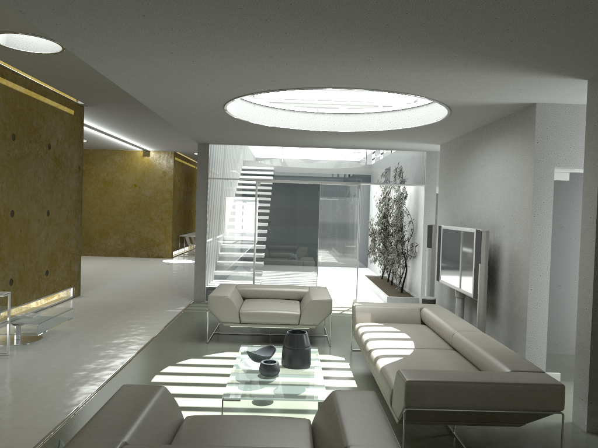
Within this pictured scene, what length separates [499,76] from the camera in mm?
4006

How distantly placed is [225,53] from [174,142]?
10345 mm

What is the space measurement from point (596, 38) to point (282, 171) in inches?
240

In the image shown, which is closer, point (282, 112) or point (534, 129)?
point (534, 129)

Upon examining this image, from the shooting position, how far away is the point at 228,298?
6115 mm

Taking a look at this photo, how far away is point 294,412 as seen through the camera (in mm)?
4137

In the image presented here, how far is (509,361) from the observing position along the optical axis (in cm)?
367

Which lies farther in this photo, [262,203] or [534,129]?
[262,203]

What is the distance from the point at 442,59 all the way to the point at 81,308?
6.63 meters

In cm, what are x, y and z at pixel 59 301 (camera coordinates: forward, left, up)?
(831, 384, -125)

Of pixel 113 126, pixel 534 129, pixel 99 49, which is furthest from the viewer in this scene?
pixel 113 126

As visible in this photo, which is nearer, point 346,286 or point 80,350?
point 80,350

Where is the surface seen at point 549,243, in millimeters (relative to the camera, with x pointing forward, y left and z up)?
(4926, -2386, -186)

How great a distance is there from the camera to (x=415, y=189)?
31.3 ft

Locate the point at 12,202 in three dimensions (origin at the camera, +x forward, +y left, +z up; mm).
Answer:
(6774, 3747, 286)

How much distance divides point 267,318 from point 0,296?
2820 millimetres

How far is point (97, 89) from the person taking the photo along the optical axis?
7630 millimetres

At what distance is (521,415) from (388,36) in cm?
253

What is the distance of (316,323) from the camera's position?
242 inches

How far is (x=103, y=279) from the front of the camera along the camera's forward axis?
11.2 meters

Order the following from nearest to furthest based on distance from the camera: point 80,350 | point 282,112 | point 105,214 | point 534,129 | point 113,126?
point 534,129 < point 80,350 < point 282,112 < point 113,126 < point 105,214

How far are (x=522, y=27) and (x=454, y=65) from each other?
0.81 metres

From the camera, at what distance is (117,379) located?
15.7 ft
